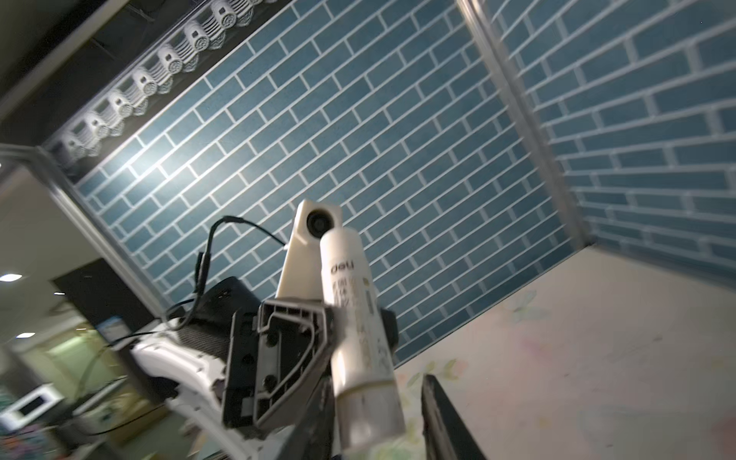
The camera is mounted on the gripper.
Q1. Compare the depth of pixel (498, 436) and pixel (583, 269); which is closer to the camera?
A1. Pixel (498, 436)

Q2. How far away from the viewer does pixel (457, 194) sit (m)?
A2. Approx. 0.673m

Q3. Which is further into the scene, pixel (587, 340) or pixel (491, 215)?
A3. Pixel (491, 215)

Q4. How far does the camera sit from pixel (346, 404) (m)?
A4. Approx. 0.097m

Q5. Straight-line distance, pixel (583, 269) to pixel (181, 77) (m)?
A5. Approx. 1.019m

